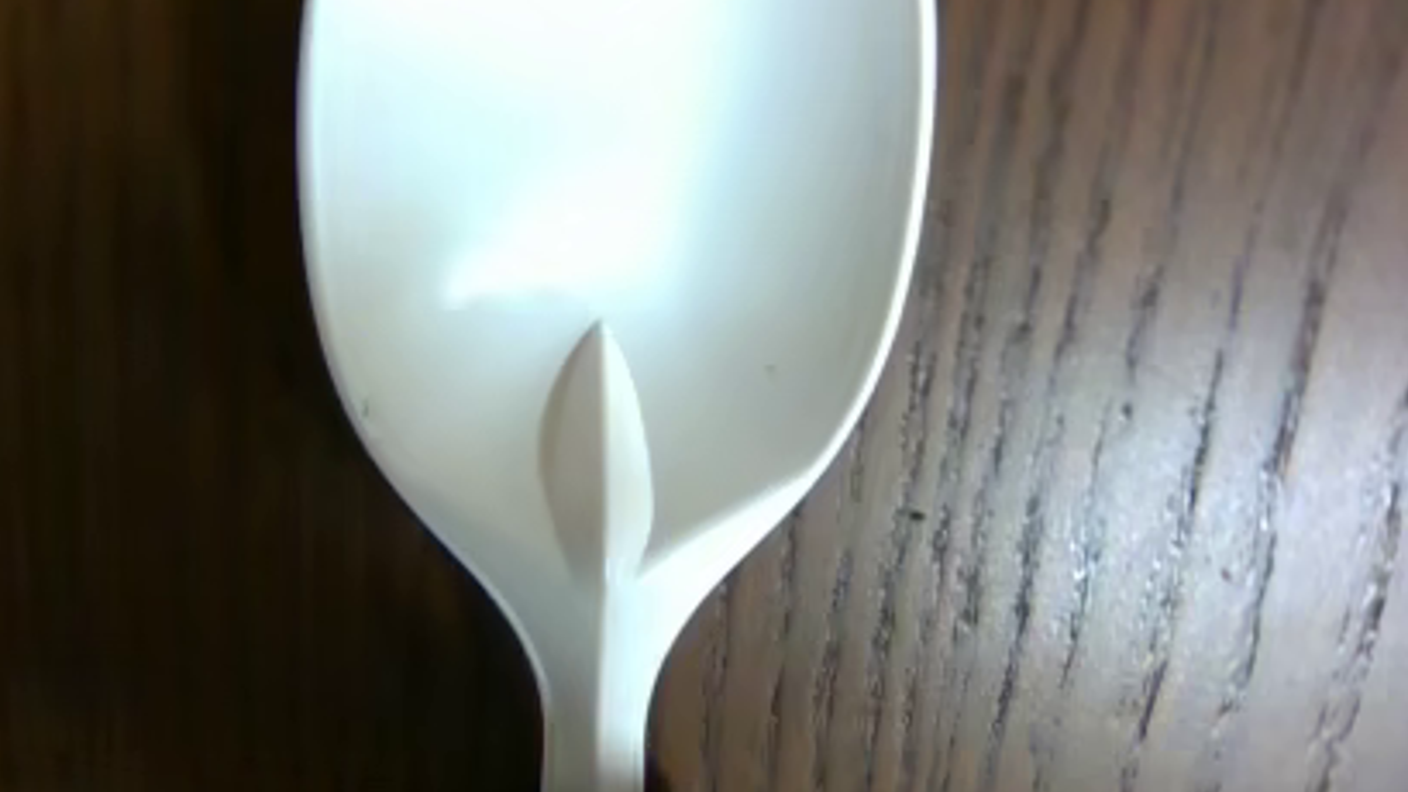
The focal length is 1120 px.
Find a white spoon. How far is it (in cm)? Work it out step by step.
Pixel: (614, 63)
Opposite edges: (349, 406), (858, 406)
Apparent size = 858 - 349 = 509 px
True size: about 3.6 cm
Distance from the camera = focal length * true size / apparent size = 1120 * 3.6 / 509 = 7.9 cm
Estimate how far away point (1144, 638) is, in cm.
8.9
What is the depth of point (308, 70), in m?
0.071
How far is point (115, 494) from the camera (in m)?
0.083
